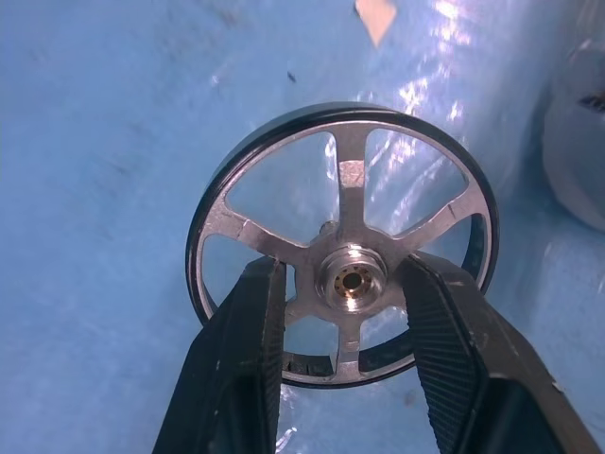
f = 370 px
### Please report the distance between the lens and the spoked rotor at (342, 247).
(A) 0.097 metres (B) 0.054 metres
A

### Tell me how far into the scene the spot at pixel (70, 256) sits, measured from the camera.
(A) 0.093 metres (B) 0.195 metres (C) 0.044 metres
B

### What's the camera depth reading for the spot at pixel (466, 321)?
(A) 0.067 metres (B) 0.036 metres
A

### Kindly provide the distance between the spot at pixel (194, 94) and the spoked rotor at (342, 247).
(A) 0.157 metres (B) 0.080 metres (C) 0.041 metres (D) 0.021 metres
A

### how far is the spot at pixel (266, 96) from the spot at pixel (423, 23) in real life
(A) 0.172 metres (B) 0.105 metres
B

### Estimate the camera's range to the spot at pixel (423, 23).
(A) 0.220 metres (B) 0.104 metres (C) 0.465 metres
A

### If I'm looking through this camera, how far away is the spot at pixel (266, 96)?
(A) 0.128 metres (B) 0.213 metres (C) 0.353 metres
B

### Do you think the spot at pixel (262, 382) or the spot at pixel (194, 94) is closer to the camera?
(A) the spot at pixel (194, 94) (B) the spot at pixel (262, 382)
B

